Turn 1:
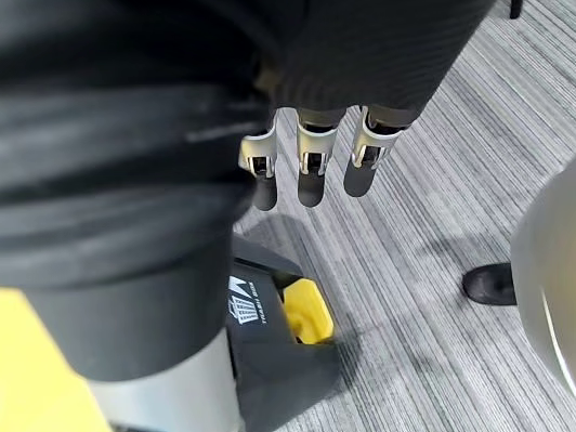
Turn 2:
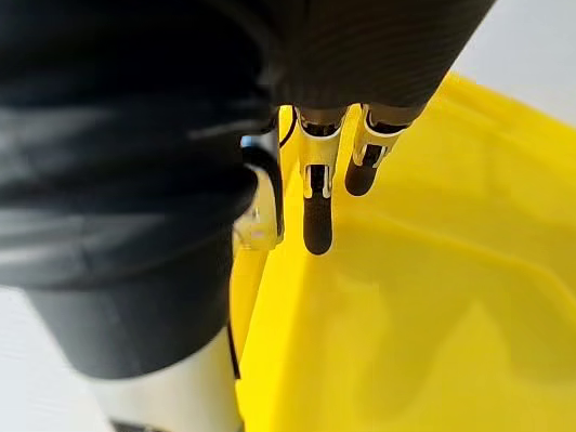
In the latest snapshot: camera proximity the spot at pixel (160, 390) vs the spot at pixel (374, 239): the spot at pixel (160, 390)
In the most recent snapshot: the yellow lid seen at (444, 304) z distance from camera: 19.7 centimetres
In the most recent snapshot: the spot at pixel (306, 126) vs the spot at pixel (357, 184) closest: the spot at pixel (306, 126)
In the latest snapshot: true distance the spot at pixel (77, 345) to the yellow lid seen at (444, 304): 19.5 centimetres
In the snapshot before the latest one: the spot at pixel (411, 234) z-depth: 60.6 centimetres
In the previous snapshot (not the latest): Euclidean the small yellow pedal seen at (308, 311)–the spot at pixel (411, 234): 24.2 centimetres
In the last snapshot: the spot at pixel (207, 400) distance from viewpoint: 6.9 centimetres
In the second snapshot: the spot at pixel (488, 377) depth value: 18.7 centimetres
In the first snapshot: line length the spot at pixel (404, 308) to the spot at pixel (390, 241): 12.3 centimetres
